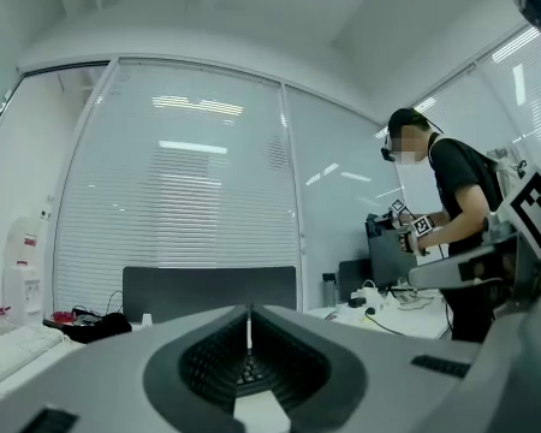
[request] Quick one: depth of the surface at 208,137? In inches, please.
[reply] It's 35.3 in away.
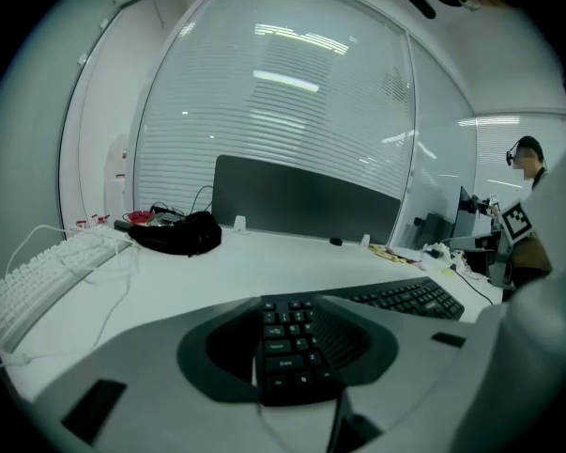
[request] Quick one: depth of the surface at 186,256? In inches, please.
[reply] It's 11.0 in away.
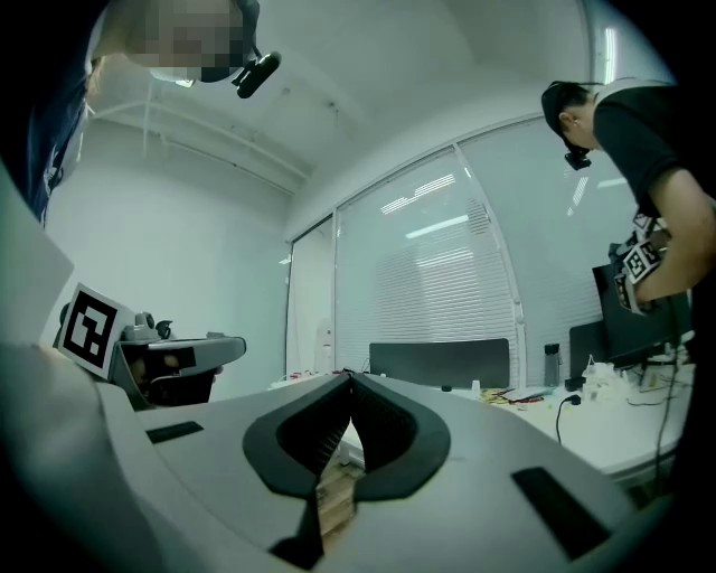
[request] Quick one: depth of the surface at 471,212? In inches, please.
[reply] It's 32.4 in away.
